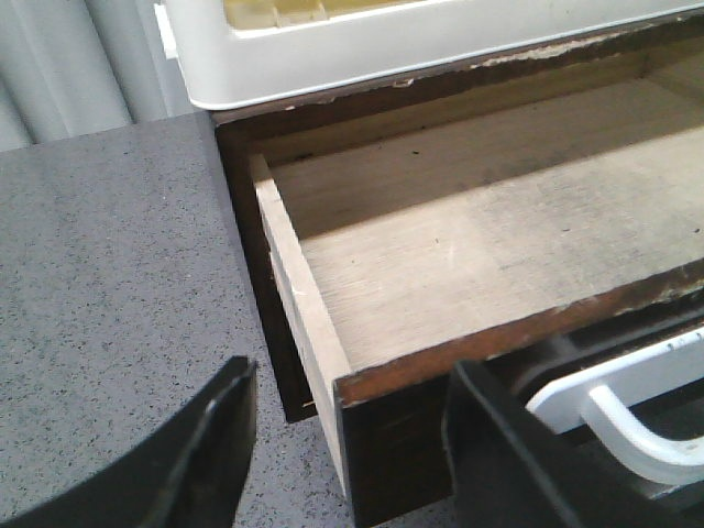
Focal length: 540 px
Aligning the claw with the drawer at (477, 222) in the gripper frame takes 7.2 centimetres to the right and 2.3 centimetres down.
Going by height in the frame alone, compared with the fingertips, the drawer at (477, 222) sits higher.
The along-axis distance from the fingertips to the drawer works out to 18.7 centimetres.
